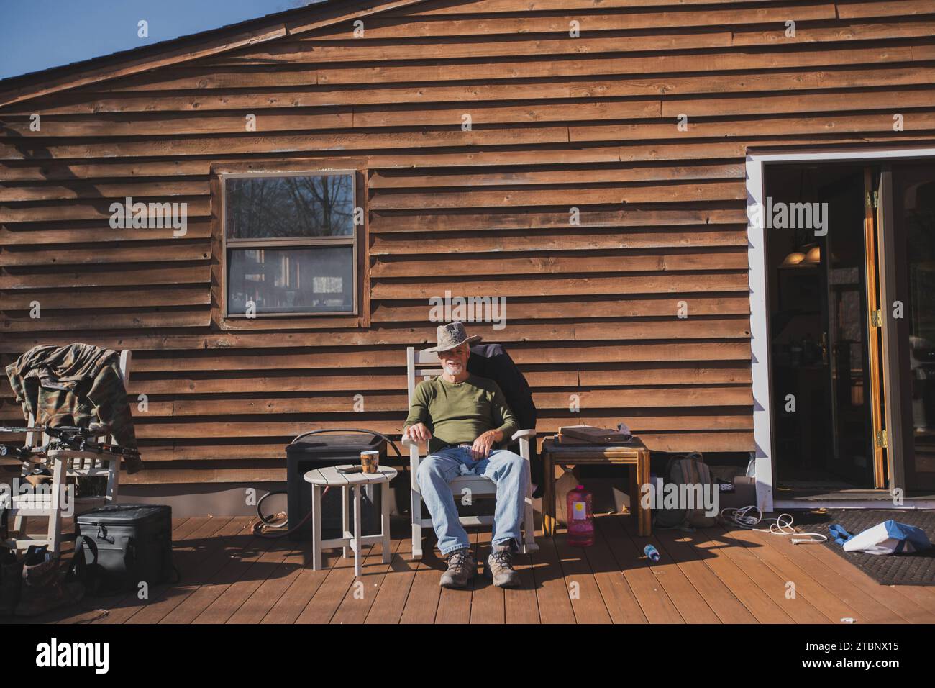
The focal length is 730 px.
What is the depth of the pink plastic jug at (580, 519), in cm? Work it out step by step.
Edge pixels: (579, 484), (581, 546)
Real span ≈ 33.1 cm
Apparent span = √((581 − 579)² + (546 − 484)²) = 62 px
Distance = focal length × real span ÷ apparent span = 730 × 33.1 ÷ 62 = 389.7 cm
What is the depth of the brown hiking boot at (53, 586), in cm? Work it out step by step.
Edge pixels: (19, 589), (83, 589)
Real span ≈ 26.6 cm
Apparent span = 83 − 19 = 64 px
Distance = focal length × real span ÷ apparent span = 730 × 26.6 ÷ 64 = 303.4 cm
